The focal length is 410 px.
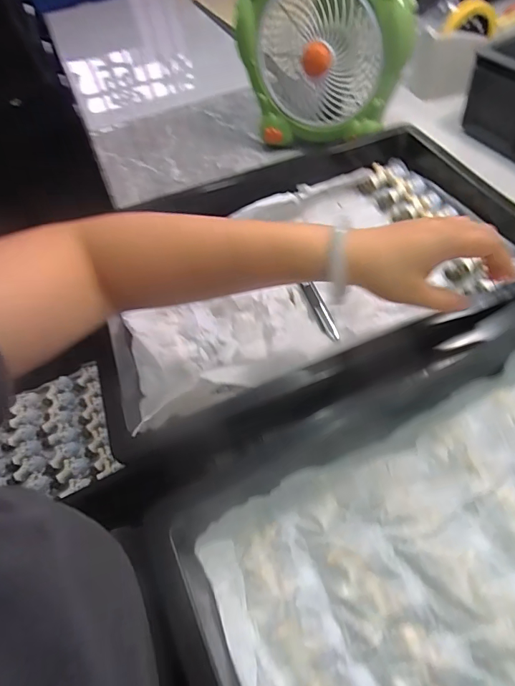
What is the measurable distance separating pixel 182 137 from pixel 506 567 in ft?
2.40

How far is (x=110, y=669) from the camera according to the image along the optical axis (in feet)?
0.65

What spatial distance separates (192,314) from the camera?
0.46m

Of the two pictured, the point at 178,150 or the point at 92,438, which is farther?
the point at 92,438

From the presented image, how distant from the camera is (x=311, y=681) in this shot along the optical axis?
0.858 feet

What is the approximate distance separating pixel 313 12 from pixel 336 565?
67.6cm

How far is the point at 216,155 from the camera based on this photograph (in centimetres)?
70.8

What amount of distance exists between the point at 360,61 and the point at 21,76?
79.8cm

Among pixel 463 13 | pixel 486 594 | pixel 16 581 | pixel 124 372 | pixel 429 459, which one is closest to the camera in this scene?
pixel 16 581

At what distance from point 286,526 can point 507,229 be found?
398 mm

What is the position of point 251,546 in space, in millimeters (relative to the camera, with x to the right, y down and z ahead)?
(-2, 153, 313)

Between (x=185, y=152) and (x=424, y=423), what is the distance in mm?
597

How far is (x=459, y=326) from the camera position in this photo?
324 millimetres

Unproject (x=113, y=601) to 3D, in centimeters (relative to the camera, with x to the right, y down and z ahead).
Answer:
(-7.1, 13.1, 22.0)

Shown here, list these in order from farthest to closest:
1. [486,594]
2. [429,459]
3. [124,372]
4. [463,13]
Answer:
[463,13]
[124,372]
[429,459]
[486,594]

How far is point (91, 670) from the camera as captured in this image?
19.2cm

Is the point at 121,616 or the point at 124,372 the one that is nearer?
the point at 121,616

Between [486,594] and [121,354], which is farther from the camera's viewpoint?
[121,354]

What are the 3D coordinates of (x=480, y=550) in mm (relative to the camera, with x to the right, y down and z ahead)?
(162, 150, 281)

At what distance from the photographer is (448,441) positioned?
0.33 metres

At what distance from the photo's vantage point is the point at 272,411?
0.31 meters

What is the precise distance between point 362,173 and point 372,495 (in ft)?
1.33

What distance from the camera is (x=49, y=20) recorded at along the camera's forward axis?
4.142 feet
